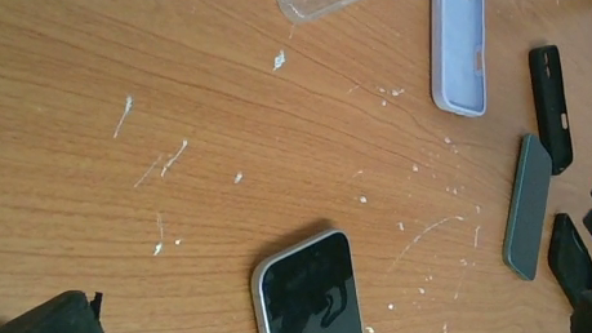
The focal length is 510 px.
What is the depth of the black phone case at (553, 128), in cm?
61.0
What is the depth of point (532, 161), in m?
0.542
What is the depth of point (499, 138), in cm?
50.0
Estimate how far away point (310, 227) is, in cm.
29.2
